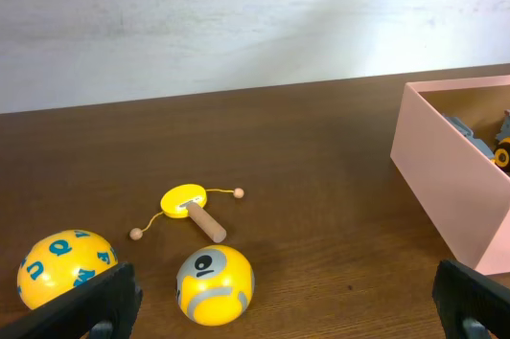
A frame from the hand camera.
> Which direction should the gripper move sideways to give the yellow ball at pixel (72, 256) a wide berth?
right
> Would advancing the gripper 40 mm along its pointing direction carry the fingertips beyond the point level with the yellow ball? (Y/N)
N
